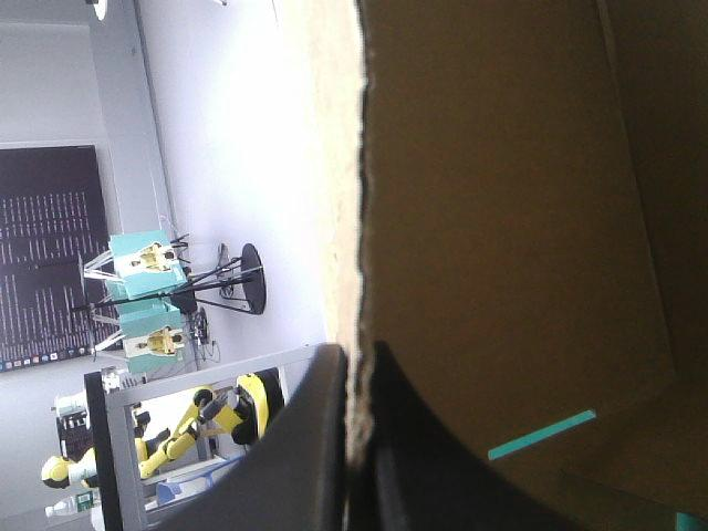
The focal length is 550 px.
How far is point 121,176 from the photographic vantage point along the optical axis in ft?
15.961

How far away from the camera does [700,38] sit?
0.229 meters

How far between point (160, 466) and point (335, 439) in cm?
350.7

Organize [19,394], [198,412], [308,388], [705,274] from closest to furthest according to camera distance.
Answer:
[308,388]
[705,274]
[198,412]
[19,394]

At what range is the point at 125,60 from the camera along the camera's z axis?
482.9 centimetres

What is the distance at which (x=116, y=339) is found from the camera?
343.1cm

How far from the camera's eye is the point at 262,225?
3.205m

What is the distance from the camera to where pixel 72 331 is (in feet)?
16.080

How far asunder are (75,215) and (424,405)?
533.0 centimetres

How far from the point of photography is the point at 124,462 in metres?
1.735

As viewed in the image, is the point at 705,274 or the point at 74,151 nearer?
the point at 705,274

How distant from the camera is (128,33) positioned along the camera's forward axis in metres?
4.840

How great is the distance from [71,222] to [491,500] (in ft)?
17.601

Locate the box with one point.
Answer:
(498,221)

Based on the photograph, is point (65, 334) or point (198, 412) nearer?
point (198, 412)

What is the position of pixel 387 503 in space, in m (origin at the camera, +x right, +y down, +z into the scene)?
(0.004, 0.031, 0.064)

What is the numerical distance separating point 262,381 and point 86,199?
2.458 meters

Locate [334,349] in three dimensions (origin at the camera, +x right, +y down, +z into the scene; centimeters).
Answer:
(-0.3, 2.2, 11.0)
